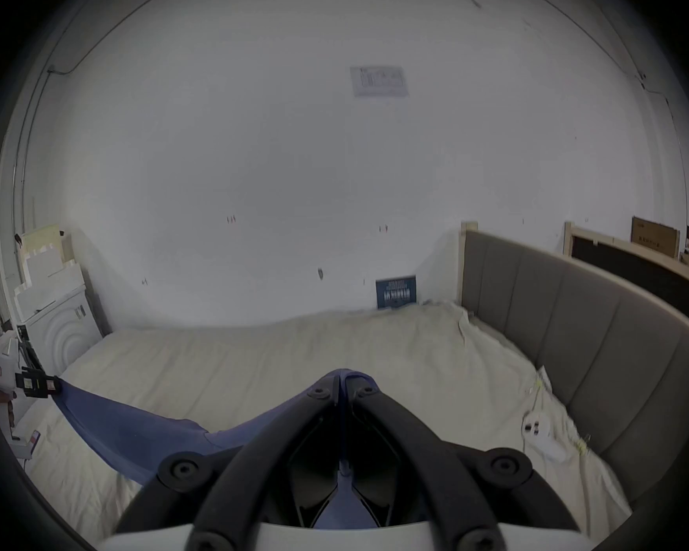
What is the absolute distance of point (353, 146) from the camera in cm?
76.7

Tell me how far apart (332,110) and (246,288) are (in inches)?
32.21

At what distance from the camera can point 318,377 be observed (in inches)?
21.91

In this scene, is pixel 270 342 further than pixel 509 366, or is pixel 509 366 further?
pixel 270 342

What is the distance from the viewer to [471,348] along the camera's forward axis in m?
0.540

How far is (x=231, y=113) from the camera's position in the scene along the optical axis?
68.6 centimetres

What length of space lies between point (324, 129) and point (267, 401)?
923 millimetres

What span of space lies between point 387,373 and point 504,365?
313 mm

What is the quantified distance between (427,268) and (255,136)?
35.42 inches

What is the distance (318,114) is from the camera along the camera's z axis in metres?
0.719

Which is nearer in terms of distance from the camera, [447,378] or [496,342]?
[447,378]

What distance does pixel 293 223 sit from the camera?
0.846m

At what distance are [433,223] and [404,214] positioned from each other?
133 mm

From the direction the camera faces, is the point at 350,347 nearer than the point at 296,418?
No

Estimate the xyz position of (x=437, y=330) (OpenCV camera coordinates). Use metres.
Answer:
(0.305, 0.178, 0.674)

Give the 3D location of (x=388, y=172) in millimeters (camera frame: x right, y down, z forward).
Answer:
(170, -400, 802)

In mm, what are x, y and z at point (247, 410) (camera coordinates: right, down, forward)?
(-241, 332, 452)

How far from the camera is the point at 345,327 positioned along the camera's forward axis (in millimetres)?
799

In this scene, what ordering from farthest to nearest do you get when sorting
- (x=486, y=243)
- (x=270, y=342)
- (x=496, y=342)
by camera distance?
(x=270, y=342) → (x=486, y=243) → (x=496, y=342)

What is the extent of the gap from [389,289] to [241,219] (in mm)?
683

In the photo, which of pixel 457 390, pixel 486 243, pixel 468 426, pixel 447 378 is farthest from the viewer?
pixel 486 243

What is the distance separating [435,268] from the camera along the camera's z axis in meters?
0.924

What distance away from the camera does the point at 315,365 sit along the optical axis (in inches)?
24.01
